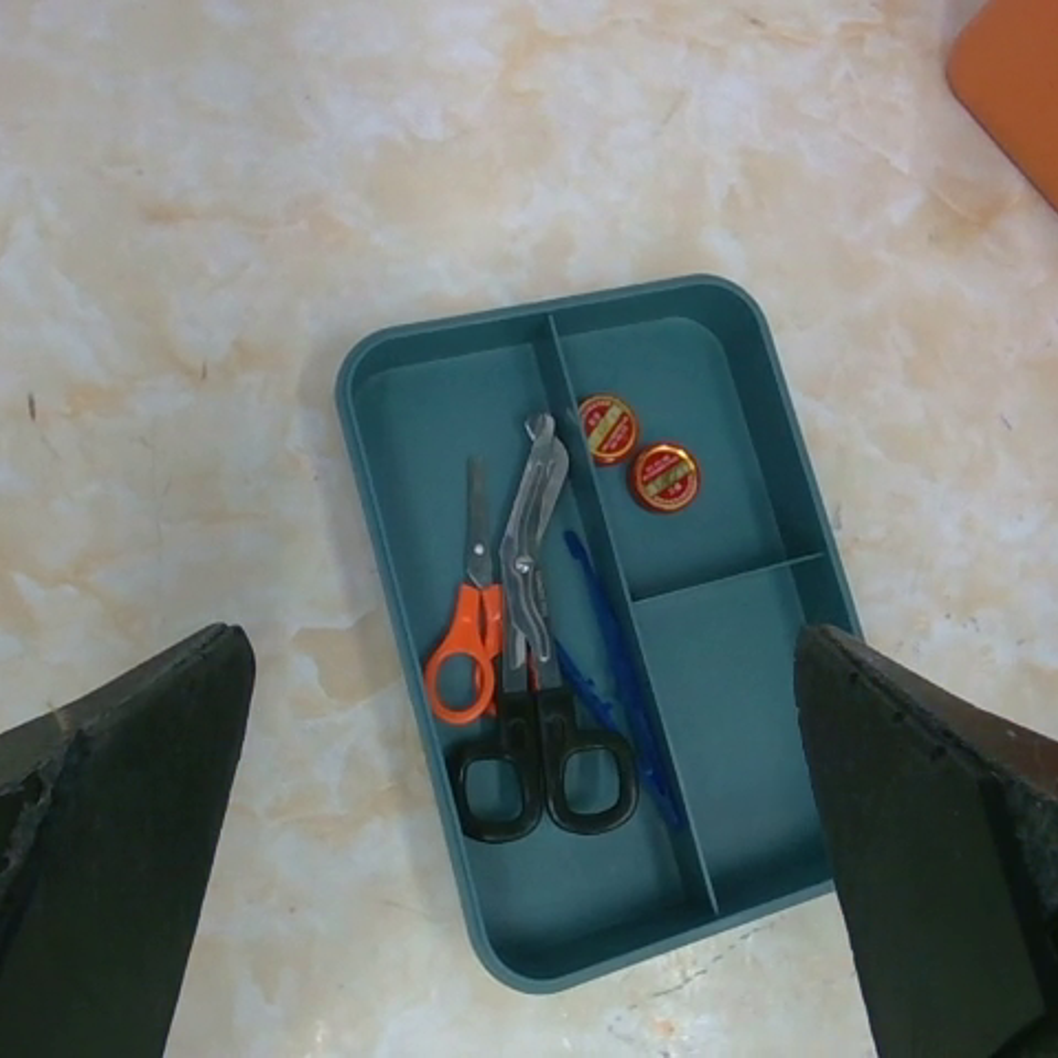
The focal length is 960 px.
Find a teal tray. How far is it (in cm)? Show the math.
Pixel: (719, 571)
Opposite edges: (543, 304), (703, 936)
Size in the image = √((703 - 543)² + (936 - 304)²) = 652 px
True size ≈ 21.7 cm
Depth = focal length · true size / size in the image = 960 · 21.7 / 652 = 32.0 cm
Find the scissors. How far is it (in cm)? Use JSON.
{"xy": [538, 739], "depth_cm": 31.3}
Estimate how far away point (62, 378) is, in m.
0.32
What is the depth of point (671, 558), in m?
0.35
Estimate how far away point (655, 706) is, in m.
0.32
